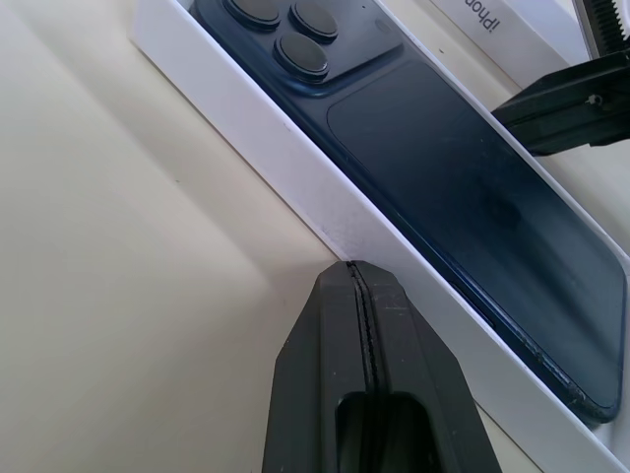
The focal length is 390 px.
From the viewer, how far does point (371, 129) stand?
0.104m

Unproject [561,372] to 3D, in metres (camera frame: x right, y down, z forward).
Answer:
(0.058, 0.032, 0.091)

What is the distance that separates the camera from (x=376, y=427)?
0.059 m

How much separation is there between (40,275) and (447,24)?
23.2cm

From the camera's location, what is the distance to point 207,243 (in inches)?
3.70

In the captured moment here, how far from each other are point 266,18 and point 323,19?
1.8 cm

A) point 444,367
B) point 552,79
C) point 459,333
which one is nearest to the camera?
point 444,367

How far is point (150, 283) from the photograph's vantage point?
0.084 meters

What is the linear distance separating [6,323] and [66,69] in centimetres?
6.7

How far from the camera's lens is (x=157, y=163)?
9.9 centimetres

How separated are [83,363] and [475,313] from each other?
0.274 feet

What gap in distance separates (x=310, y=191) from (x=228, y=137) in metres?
0.028

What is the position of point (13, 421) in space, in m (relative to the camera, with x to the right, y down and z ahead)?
(-0.053, 0.032, 0.067)

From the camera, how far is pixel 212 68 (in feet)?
0.334

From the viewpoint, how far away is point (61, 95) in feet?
0.316

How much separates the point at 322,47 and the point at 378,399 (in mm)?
92

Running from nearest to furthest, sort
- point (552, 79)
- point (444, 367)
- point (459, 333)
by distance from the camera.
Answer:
point (444, 367), point (459, 333), point (552, 79)

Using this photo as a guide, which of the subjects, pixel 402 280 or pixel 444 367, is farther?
pixel 402 280

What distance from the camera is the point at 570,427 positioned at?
8.7 cm

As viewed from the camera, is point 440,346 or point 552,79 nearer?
point 440,346

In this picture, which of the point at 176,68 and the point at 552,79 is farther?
the point at 552,79

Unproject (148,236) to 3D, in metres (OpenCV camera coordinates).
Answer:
(-0.039, -0.001, 0.090)

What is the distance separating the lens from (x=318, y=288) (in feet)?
0.259
